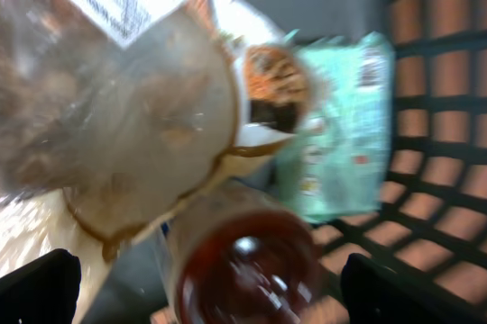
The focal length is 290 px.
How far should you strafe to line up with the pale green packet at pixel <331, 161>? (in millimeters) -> 77 millimeters right, approximately.
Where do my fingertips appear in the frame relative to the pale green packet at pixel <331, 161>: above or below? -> The fingertips appear below the pale green packet at pixel <331, 161> in the frame.
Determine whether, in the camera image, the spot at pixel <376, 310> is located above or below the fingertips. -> In the camera image, the spot at pixel <376, 310> is below the fingertips.
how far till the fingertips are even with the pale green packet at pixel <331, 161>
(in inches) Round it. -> Looks like 4 inches.
